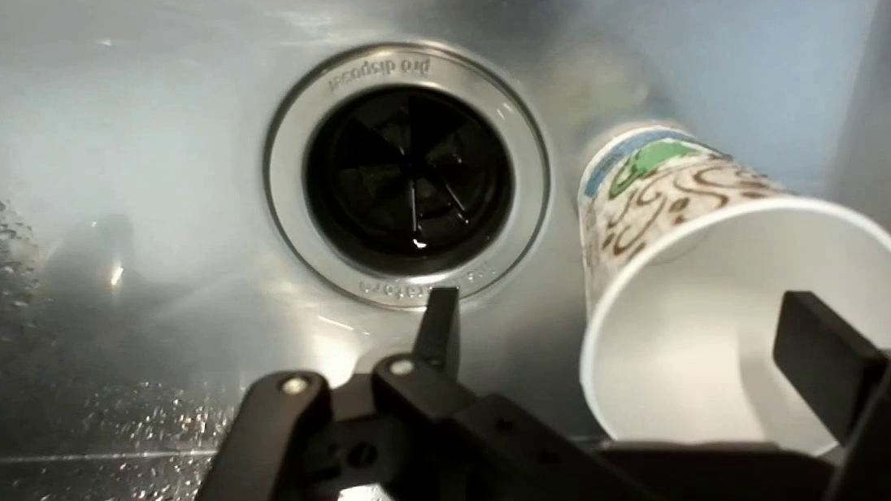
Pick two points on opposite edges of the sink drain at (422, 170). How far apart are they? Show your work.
True span: about 11.4 cm
Opposite edges: (271, 203), (541, 145)
Span in pixels = sqrt((541 - 271)^2 + (203 - 145)^2) = 276 px
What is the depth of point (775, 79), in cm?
24.0
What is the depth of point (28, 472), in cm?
29.4
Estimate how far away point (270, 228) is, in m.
0.252
